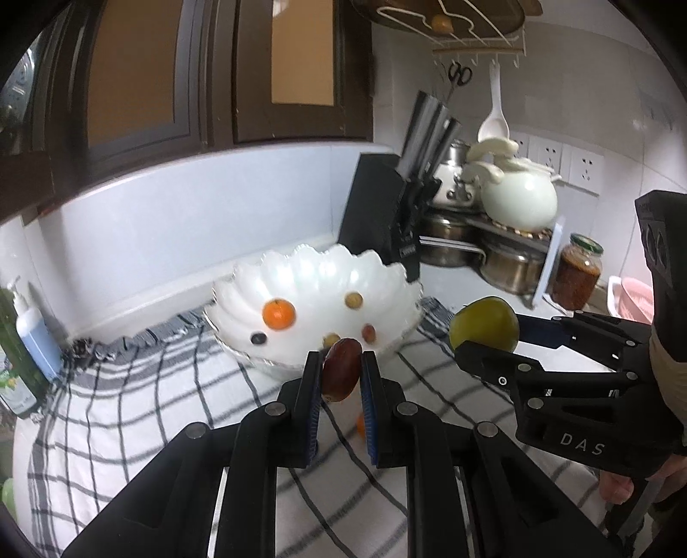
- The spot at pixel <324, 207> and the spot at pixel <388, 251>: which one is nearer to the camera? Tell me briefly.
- Should be the spot at pixel <388, 251>.
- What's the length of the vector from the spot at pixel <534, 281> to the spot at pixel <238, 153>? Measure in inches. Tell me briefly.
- Somewhere around 23.6 inches.
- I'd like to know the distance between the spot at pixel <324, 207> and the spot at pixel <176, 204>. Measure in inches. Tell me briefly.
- Roughly 11.6 inches.
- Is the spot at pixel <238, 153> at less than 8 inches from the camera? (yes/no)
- No.
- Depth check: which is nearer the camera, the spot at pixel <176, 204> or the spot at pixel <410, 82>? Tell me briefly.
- Going with the spot at pixel <176, 204>.
